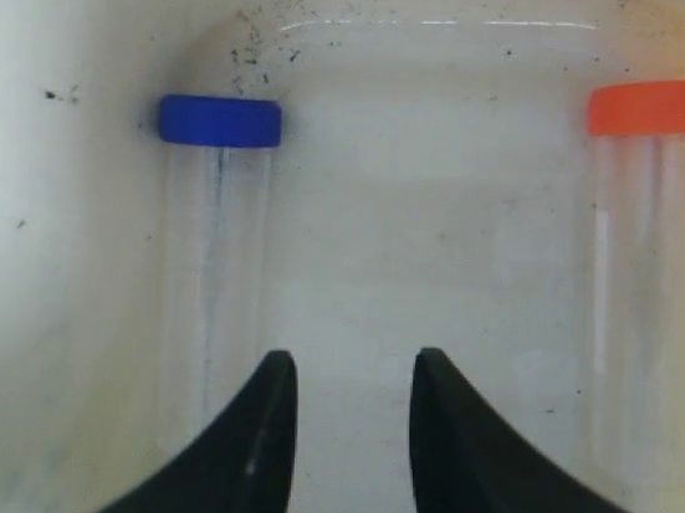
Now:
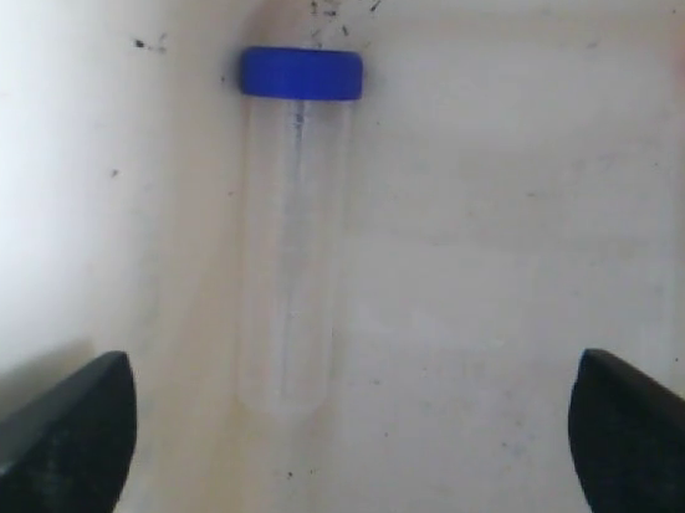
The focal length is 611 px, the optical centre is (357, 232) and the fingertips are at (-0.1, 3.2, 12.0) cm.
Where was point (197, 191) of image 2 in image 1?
[111, 238]
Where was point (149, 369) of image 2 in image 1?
[55, 420]
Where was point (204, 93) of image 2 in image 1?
[121, 141]
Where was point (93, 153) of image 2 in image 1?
out of view
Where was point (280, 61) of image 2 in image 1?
[197, 109]
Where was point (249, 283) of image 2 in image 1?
[167, 328]
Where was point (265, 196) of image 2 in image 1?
[184, 241]
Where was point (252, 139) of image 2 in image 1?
[171, 185]
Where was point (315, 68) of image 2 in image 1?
[231, 117]
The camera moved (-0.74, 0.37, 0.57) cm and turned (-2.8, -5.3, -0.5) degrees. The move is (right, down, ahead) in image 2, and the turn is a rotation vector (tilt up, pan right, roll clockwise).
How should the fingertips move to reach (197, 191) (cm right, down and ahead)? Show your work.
In image 1: (111, 238)
Lens distortion: small, but the parallax is too slight for a reliable depth
Depth by eye ≈ 16.6 cm
Right of the camera = (x - centre x) × depth / focal length = (197 - 357) × 16.6 / 611 = -4.3 cm
Down from the camera = (y - centre y) × depth / focal length = (191 - 232) × 16.6 / 611 = -1.1 cm
Offset = (right, down, depth) - fingertips = (-4.3, -1.1, 16.6) - (-0.1, 3.2, 12.0) = (-4.2, -4.3, 4.6) cm
Between the fingers? no
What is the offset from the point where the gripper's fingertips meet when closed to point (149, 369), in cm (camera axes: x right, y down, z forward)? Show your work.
In image 1: (55, 420)
Lens distortion: small, but the parallax is too slight for a reliable depth
Depth by eye ≈ 15.4 cm
Right of the camera = (x - centre x) × depth / focal length = (149 - 357) × 15.4 / 611 = -5.2 cm
Down from the camera = (y - centre y) × depth / focal length = (369 - 232) × 15.4 / 611 = 3.5 cm
Offset = (right, down, depth) - fingertips = (-5.2, 3.5, 15.4) - (-0.1, 3.2, 12.0) = (-5.1, 0.3, 3.4) cm
Between the fingers? no
